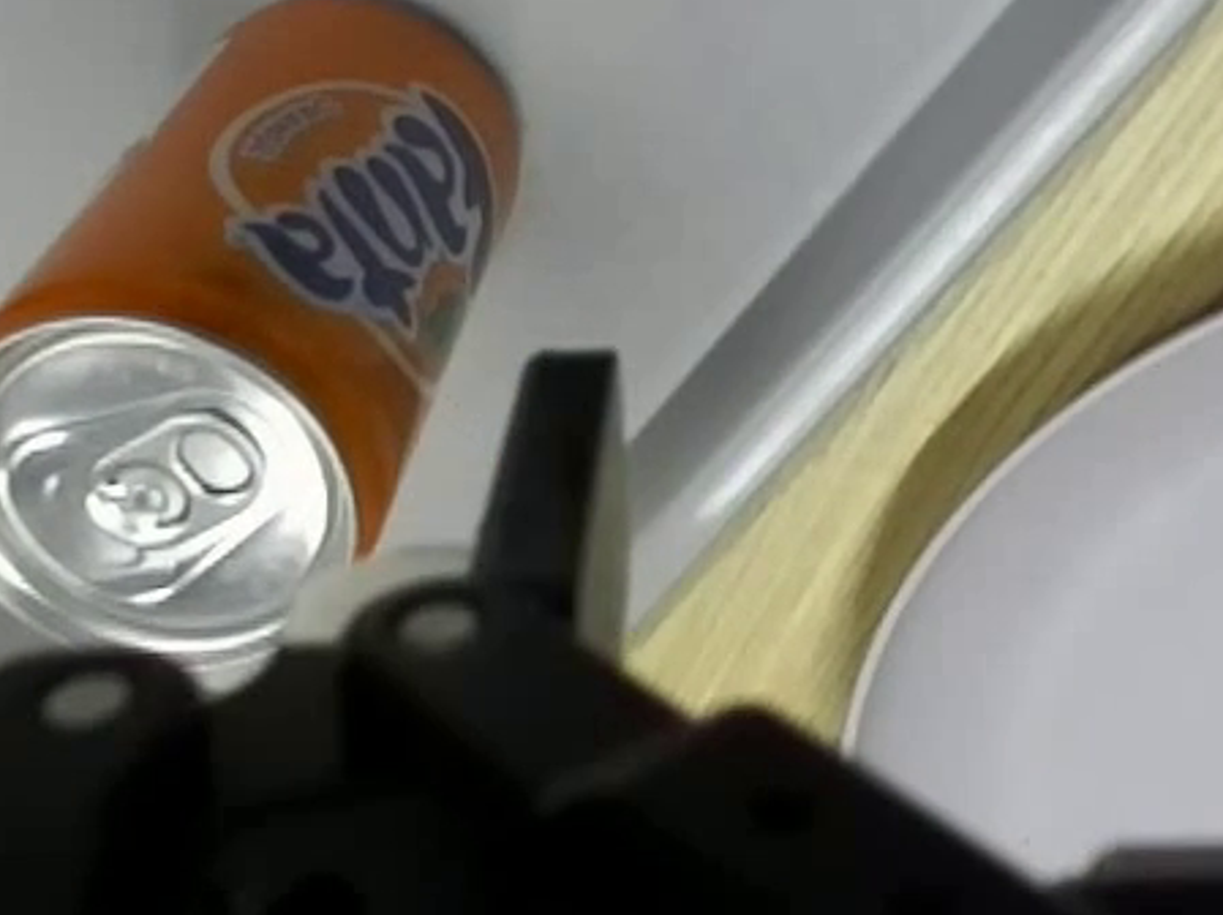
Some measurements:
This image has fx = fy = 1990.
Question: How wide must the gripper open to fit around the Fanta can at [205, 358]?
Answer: 2.1 in.

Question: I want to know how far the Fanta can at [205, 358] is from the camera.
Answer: 9.4 in.

